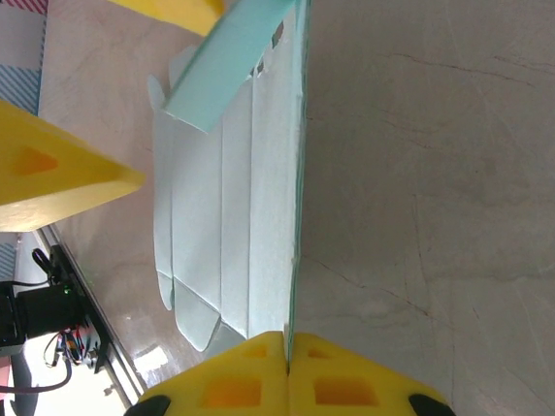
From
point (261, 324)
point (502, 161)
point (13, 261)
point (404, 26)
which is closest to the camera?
point (502, 161)

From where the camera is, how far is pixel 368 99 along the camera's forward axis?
19.9cm

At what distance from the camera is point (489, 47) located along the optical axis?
158 millimetres

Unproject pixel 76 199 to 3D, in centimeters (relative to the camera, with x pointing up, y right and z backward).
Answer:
(0.2, -3.8, -7.2)

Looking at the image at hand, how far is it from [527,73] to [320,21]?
11.4 centimetres

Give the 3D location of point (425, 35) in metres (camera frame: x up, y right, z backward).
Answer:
(0.081, 0.069, -0.177)

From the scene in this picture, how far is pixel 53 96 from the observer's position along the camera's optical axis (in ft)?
1.79

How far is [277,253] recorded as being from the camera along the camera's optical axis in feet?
0.81

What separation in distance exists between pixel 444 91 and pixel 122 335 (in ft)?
1.36

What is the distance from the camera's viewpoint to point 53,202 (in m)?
0.07

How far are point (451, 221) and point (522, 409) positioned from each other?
84 millimetres

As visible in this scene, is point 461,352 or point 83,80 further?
point 83,80

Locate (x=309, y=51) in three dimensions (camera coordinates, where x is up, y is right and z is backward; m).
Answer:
(0.092, 0.019, -0.224)

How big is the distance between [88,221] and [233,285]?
0.29 meters

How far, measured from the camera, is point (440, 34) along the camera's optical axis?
172mm

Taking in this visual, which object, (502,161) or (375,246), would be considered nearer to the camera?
(502,161)

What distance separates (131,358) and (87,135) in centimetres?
26.9

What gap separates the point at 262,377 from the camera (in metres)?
0.07

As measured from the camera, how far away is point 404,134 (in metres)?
0.19

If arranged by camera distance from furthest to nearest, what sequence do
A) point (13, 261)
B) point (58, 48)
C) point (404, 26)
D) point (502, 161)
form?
point (13, 261) > point (58, 48) > point (404, 26) > point (502, 161)

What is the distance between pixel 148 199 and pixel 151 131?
0.07m

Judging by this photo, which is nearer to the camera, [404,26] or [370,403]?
[370,403]

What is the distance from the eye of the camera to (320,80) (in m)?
0.22
